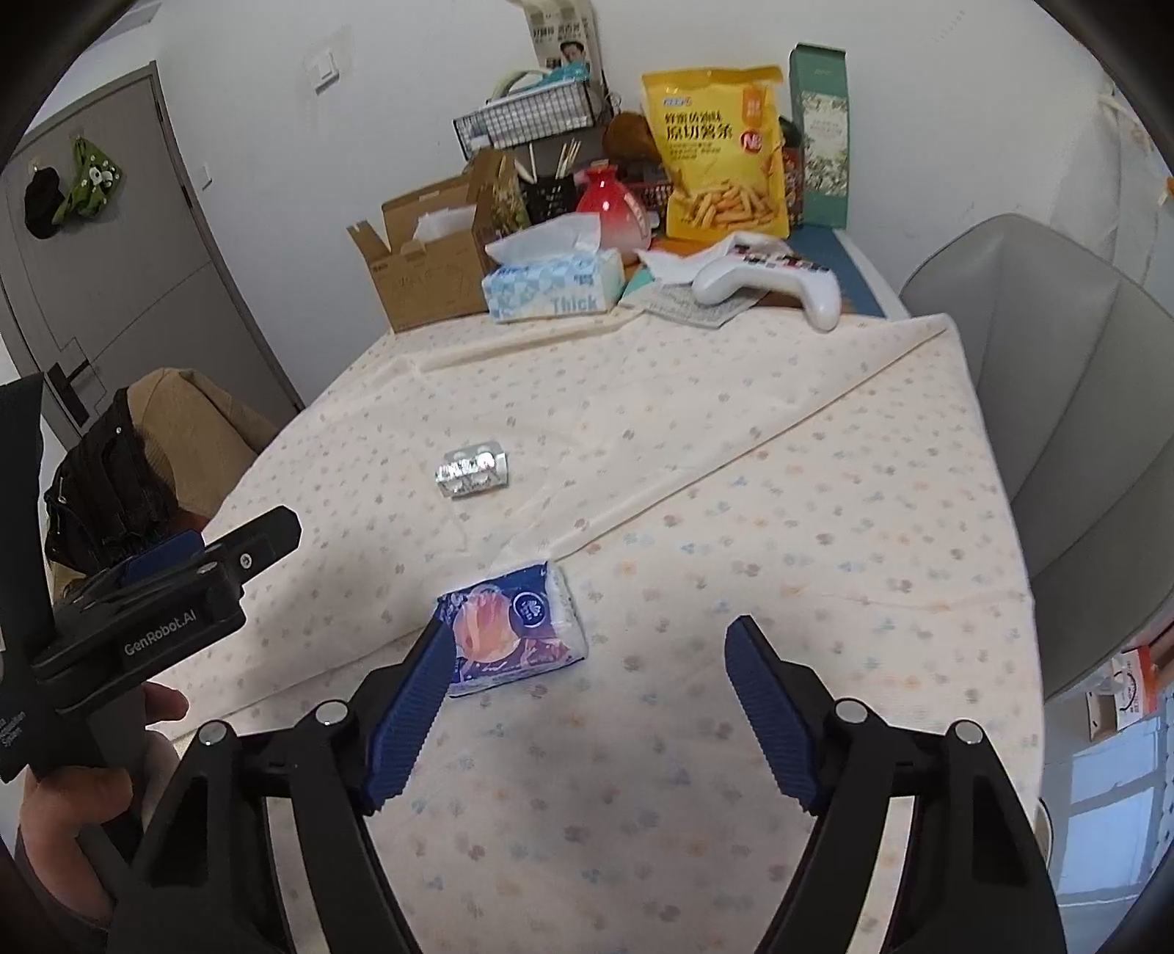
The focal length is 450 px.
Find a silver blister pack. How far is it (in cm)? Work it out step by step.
Location: (474, 470)
Endpoints: (435, 479), (507, 461)
Apparent size = sqrt((507 - 435)**2 + (479 - 461)**2) = 74 px
Actual size ~ 5.0 cm
Depth = focal length * actual size / apparent size = 450 * 5.0 / 74 = 30.4 cm
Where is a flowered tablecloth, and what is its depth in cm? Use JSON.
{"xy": [808, 514], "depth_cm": 24.0}
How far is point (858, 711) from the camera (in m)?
0.068
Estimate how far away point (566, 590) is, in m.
0.232
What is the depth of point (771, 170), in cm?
47.6
